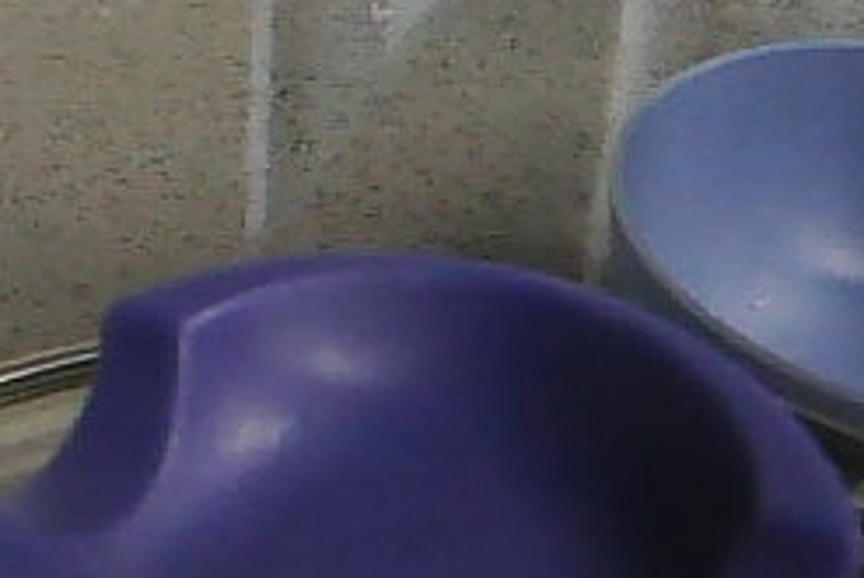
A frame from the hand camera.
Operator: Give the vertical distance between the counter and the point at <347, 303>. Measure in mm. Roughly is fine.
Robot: 199
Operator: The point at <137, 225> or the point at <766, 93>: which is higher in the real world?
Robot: point at <766, 93>
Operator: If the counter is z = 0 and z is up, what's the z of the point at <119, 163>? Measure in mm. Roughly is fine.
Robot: 0
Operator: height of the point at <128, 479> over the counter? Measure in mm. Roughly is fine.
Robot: 195
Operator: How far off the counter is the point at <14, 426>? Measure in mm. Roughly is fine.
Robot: 147
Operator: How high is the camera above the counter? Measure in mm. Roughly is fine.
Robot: 281
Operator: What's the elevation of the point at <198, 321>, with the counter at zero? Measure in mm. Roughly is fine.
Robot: 200
